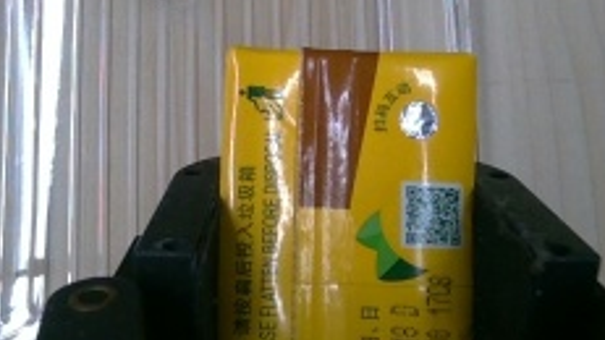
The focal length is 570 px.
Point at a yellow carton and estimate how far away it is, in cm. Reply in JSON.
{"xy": [349, 124], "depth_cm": 7.2}
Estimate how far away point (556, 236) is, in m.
0.067
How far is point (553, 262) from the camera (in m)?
0.062
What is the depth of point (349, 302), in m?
0.069
